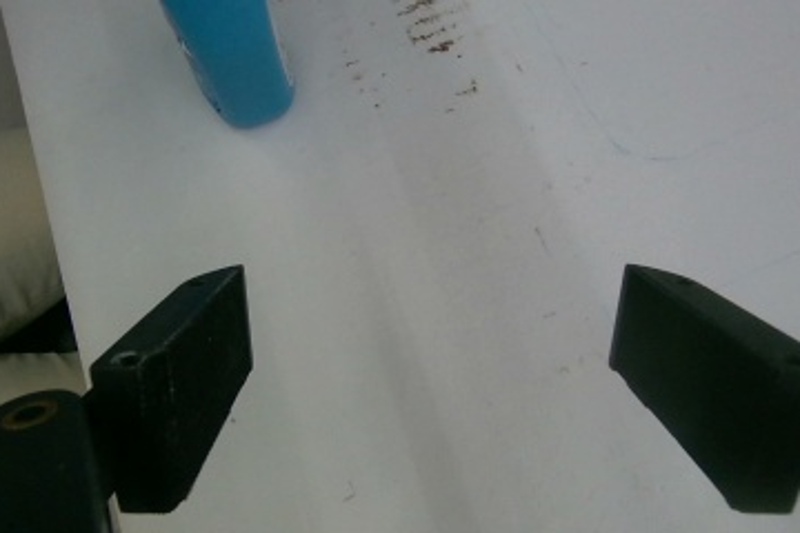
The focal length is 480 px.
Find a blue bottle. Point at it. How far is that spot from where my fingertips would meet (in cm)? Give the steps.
Where the fingertips would meet: at (423, 303), depth ≈ 11.2 cm
Blue bottle: at (225, 27), depth ≈ 18.9 cm
Ahead = object depth - fingertip depth = 18.9 - 11.2 = 7.7 cm
Right of the fingertips ≈ -7.2 cm
Down from the fingertips ≈ -10.3 cm
Straight-line distance = √(ahead² + right² + down²) = √(7.7² + (-7.2)² + (-10.3)²) = 14.7 cm
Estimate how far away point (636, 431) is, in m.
0.228
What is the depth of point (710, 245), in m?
0.254
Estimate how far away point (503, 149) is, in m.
0.267
